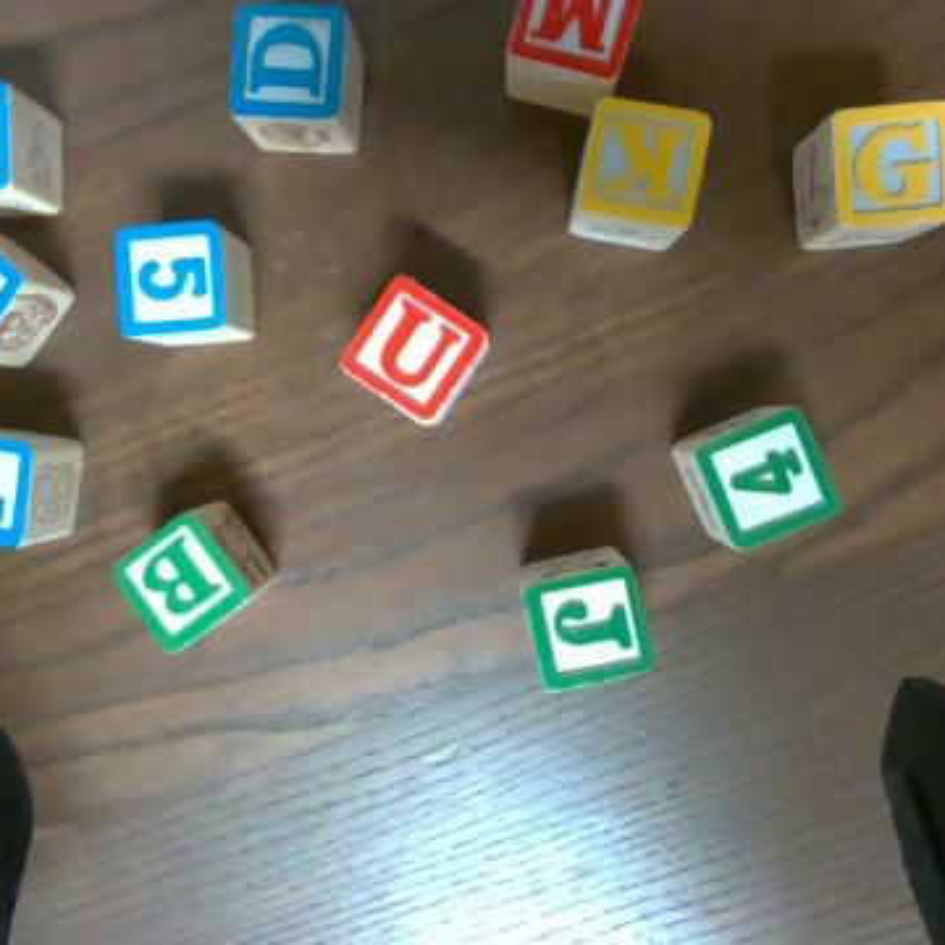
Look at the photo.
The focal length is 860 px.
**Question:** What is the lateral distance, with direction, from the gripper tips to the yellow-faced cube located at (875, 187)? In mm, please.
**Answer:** My estimate is 114 millimetres right.

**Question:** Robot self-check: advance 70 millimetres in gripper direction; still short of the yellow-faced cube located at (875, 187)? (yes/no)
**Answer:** Yes

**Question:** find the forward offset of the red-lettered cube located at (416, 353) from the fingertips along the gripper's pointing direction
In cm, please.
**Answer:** Close to 15 centimetres.

